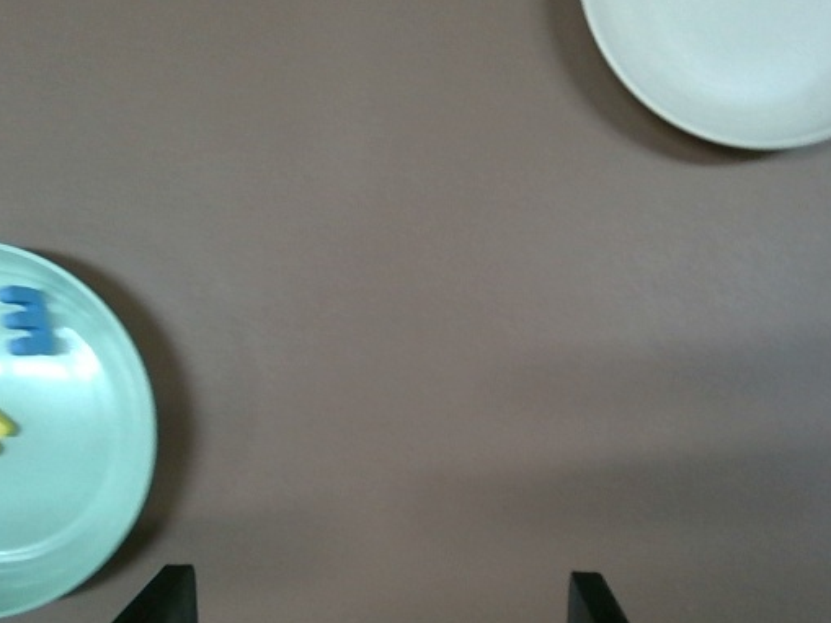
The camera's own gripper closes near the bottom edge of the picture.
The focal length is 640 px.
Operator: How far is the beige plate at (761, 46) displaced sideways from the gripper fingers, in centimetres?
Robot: 19.9cm to the right
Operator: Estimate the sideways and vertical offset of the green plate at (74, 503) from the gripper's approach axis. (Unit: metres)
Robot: 0.182m to the left; 0.031m down
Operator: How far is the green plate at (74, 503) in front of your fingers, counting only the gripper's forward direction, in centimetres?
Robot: 18.0cm
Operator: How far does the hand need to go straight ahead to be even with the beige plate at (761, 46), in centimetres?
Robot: 20.6cm
